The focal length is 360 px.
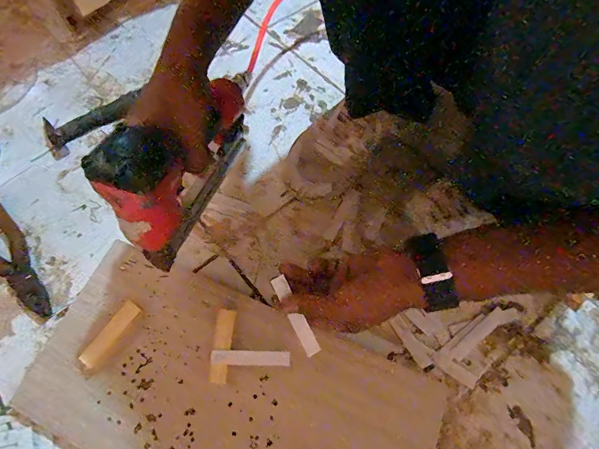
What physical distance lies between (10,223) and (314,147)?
16.64 inches

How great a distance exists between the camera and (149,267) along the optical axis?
426mm

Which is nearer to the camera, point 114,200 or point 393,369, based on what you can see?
point 114,200

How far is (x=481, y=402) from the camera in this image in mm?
413

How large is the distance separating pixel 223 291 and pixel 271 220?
0.112m

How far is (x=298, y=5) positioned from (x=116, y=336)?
62.2cm

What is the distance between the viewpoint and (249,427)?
0.368 meters

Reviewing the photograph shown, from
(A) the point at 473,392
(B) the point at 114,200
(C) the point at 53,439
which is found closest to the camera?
(B) the point at 114,200

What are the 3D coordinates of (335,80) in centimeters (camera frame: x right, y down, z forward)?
(5.5, -23.1, 59.1)

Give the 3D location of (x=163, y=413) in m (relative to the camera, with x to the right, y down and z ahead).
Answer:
(-0.143, 0.198, 0.365)

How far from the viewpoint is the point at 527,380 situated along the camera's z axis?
1.391ft

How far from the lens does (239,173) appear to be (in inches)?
20.24

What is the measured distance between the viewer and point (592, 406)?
41.6cm

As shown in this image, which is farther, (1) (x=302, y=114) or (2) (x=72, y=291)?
(1) (x=302, y=114)

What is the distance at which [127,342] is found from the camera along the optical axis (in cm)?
38.7

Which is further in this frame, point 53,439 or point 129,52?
point 129,52

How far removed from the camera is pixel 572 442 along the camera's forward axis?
1.320 ft

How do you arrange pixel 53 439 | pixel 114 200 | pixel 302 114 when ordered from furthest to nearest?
pixel 302 114
pixel 53 439
pixel 114 200

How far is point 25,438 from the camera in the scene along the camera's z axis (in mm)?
358

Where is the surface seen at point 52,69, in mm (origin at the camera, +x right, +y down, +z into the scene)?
(-423, -266, 582)

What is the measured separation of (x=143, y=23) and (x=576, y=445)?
33.58 inches

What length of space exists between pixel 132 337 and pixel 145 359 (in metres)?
0.028

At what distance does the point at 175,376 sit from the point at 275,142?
0.338 m
